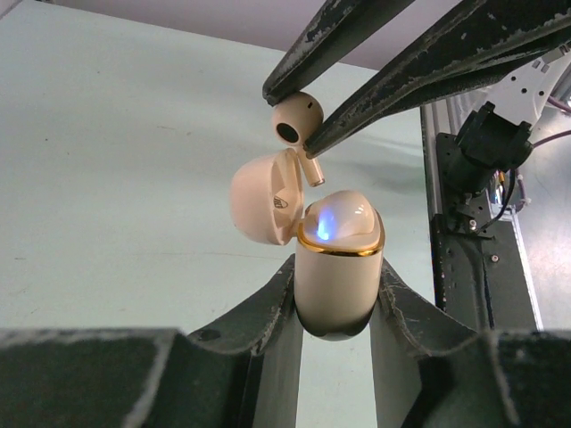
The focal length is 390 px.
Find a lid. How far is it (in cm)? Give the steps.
Position in the image: (266, 185)
Endpoints: (266, 156), (266, 242)
Apparent size = 242 - 156 = 86 px
Actual size ≈ 2.1 cm
Depth = focal length * actual size / apparent size = 390 * 2.1 / 86 = 9.5 cm
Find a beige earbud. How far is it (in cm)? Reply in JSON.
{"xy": [297, 113], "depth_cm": 11.6}
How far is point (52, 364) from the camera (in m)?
0.03
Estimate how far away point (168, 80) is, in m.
0.61
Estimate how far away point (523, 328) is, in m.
0.47
